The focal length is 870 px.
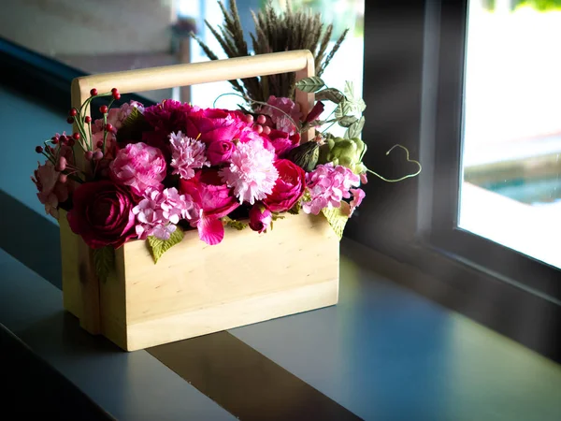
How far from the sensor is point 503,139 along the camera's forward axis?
1.43 metres

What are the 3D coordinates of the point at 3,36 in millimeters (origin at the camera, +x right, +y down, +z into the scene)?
(-989, -622, 3094)

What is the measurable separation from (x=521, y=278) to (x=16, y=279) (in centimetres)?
86

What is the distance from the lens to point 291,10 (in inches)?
62.1

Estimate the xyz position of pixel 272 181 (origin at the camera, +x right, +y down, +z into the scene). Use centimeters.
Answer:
(-1, -4, 124)

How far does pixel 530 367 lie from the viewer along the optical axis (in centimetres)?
126

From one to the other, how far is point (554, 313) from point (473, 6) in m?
0.51

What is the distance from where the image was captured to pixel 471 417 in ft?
3.70

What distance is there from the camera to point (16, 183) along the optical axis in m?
1.98

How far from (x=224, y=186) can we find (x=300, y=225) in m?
0.18

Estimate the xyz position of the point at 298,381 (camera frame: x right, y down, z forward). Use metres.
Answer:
(0.03, 0.24, 1.21)

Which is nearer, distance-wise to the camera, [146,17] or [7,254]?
[7,254]

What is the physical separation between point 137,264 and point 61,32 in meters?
1.88

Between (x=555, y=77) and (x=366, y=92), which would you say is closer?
(x=555, y=77)

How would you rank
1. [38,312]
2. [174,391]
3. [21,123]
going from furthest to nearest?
[21,123] > [38,312] > [174,391]

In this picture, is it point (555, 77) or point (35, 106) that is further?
point (35, 106)

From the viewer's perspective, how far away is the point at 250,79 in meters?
1.63

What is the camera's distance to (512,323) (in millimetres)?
1362

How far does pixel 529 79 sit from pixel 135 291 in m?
0.69

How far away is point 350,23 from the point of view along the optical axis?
5.68ft

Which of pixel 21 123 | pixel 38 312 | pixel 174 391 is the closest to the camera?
pixel 174 391

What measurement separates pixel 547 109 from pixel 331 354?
50 cm

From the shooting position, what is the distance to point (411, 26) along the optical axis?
1498 millimetres
